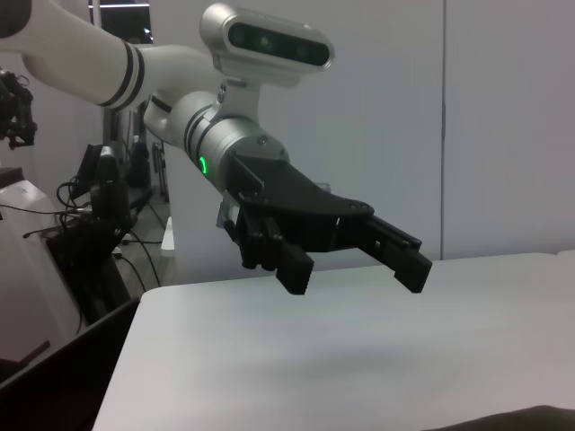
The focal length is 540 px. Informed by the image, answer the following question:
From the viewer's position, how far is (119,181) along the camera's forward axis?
1.502 metres

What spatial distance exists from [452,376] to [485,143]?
440 millimetres

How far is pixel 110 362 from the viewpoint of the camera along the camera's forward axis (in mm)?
700

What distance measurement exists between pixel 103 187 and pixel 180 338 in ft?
3.274

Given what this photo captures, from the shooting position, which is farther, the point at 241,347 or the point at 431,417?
the point at 241,347

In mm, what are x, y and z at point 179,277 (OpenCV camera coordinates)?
(-169, 88, 811)

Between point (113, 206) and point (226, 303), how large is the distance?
3.093 ft

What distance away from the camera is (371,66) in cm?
76.4

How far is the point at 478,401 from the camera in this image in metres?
0.437

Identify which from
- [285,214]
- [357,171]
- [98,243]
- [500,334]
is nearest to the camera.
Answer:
[285,214]

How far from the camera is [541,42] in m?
0.788

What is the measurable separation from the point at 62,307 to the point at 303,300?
1320 millimetres

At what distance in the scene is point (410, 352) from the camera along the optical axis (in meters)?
0.530

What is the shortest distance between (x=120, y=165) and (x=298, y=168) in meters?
0.878

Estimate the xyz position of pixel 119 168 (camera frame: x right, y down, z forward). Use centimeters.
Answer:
(-47.8, -13.6, 150.5)

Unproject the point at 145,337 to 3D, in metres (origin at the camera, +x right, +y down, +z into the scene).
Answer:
(-0.160, 0.130, 0.596)

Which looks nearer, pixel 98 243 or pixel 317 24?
pixel 317 24

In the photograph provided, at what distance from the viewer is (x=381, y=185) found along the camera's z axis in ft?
2.655

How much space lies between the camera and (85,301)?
6.250 ft

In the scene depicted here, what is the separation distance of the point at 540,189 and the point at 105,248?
1371mm

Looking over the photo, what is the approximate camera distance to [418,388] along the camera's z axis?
465 millimetres

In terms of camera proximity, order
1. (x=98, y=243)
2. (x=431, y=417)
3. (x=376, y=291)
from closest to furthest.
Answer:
(x=431, y=417) < (x=376, y=291) < (x=98, y=243)

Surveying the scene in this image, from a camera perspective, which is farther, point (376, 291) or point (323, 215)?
point (376, 291)
